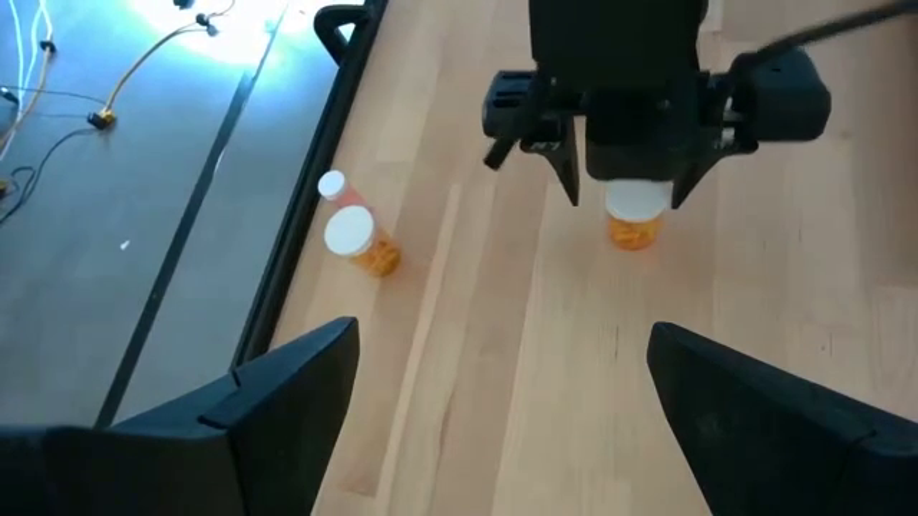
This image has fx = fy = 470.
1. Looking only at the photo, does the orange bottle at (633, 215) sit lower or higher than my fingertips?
In the photo, the orange bottle at (633, 215) appears higher than the fingertips.
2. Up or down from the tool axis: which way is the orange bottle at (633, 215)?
Shift down.
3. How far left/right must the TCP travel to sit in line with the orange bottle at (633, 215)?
Maybe 11.0 centimeters right.
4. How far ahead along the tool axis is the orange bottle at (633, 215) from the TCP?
About 22.4 centimeters, forward only.
